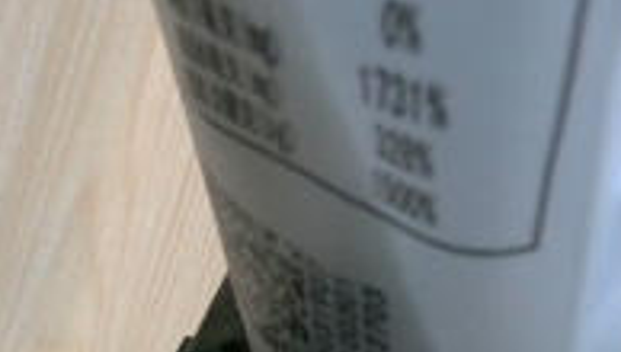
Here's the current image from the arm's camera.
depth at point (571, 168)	4.5 cm
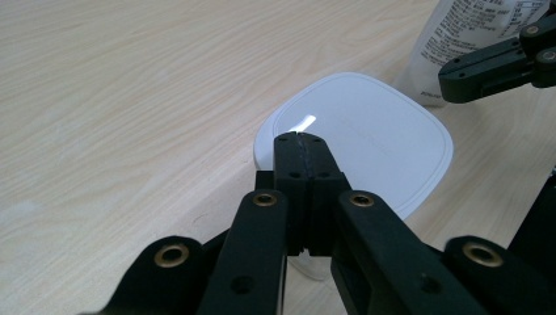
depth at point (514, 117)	30.7 cm
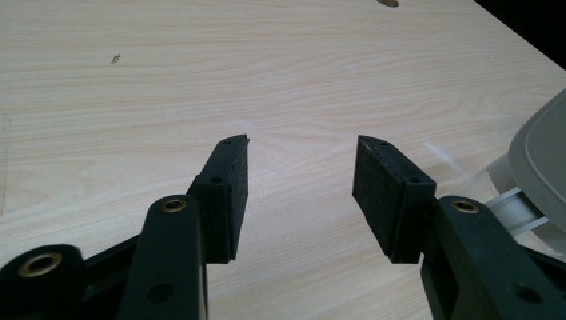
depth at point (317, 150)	26.8 cm
